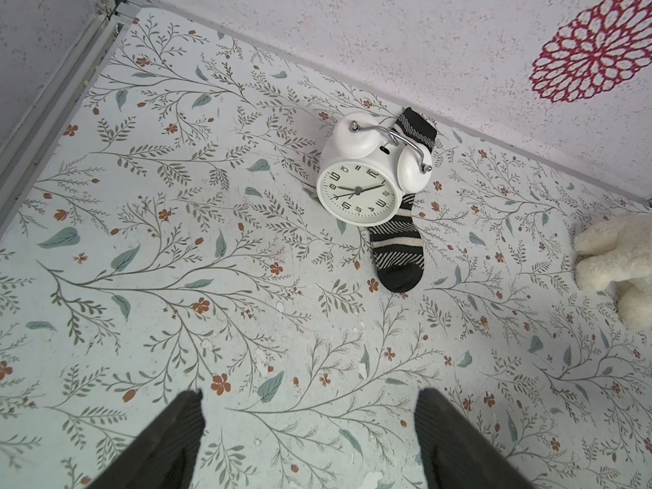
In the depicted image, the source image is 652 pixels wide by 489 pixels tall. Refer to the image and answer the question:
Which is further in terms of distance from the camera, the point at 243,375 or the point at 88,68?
the point at 88,68

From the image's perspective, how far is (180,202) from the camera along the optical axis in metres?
0.337

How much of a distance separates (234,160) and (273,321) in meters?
0.196

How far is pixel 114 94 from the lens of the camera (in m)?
0.354

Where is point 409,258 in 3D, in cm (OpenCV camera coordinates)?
(11.1, 1.8, 40.7)

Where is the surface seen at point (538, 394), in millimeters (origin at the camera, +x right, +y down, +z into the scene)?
(283, 187, 411)

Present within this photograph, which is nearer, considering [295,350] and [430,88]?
[295,350]

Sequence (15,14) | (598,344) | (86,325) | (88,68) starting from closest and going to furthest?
1. (86,325)
2. (15,14)
3. (88,68)
4. (598,344)

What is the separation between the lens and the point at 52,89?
36.1 cm

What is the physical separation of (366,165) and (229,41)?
317mm

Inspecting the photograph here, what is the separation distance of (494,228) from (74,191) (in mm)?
569

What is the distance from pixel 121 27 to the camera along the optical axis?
406 mm

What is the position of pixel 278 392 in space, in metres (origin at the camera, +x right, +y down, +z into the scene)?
(-0.049, 0.141, 0.306)

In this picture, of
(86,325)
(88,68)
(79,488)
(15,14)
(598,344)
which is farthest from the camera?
(598,344)

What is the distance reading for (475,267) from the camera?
0.451 metres

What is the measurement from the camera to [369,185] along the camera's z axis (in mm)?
345

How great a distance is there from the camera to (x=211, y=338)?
302mm

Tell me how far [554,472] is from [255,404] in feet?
1.232

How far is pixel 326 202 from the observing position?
0.373 metres

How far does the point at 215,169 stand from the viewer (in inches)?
14.37

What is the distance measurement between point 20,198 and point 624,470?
30.68 inches

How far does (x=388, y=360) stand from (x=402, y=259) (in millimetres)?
121

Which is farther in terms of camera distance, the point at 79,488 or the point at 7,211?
the point at 7,211
